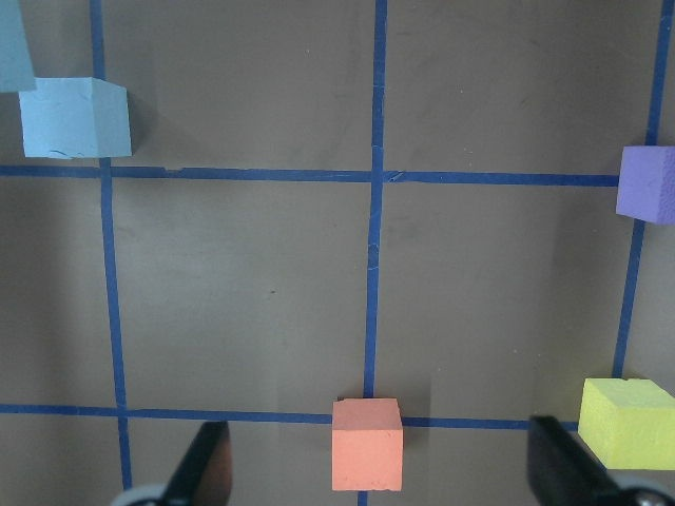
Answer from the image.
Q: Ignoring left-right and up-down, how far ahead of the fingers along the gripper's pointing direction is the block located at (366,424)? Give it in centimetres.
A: about 25.2 centimetres
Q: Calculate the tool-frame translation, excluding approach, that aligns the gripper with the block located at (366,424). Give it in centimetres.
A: right: 0.9 centimetres, down: 11.6 centimetres
